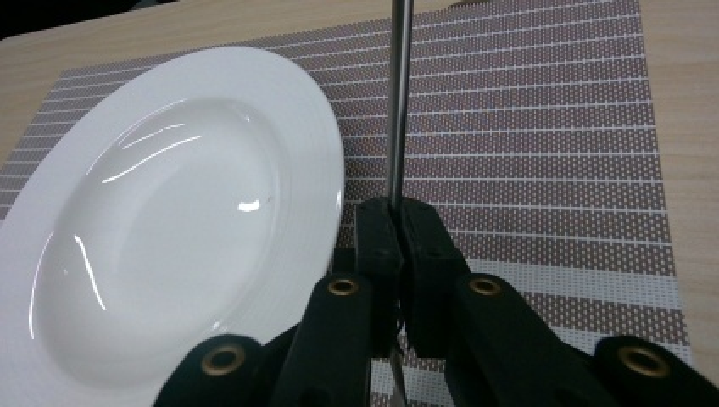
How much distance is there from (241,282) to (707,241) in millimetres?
186

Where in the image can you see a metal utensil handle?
[399, 102]

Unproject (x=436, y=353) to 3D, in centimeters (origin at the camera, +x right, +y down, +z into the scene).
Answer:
(1.6, 3.1, 7.7)

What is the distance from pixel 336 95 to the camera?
0.714 feet

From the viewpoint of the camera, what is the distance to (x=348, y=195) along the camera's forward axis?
0.186 metres

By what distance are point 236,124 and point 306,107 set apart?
2.22 inches

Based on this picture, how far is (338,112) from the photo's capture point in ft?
0.692

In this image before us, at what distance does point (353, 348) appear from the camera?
0.175 ft

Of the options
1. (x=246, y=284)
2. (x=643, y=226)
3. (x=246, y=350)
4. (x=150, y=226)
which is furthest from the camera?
(x=150, y=226)

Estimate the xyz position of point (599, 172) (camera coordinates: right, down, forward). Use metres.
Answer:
(0.100, -0.013, 0.151)

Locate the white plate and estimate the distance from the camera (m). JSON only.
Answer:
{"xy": [170, 221], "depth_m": 0.210}

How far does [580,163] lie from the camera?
0.509 feet

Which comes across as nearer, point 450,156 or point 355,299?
point 355,299

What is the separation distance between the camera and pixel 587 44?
178mm

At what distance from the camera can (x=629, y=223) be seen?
0.460 ft

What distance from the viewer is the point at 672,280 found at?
128 millimetres

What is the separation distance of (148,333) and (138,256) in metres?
0.048

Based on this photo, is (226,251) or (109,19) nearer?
(226,251)

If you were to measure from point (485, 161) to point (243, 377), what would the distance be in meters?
0.146
